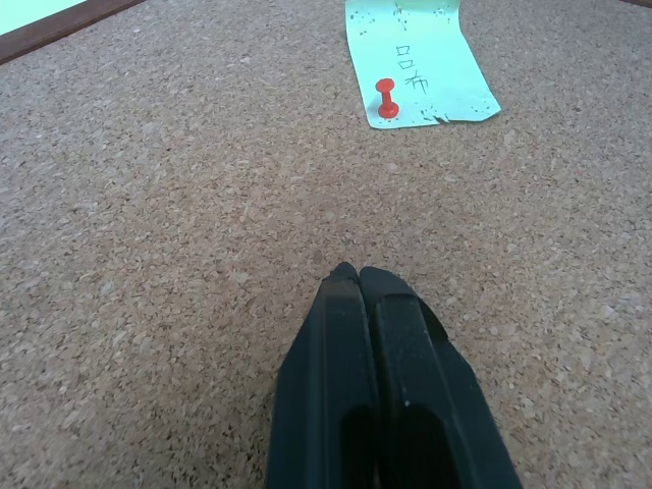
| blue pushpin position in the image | Not in view. |
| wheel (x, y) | Not in this picture. |
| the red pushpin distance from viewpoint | 145 millimeters. |
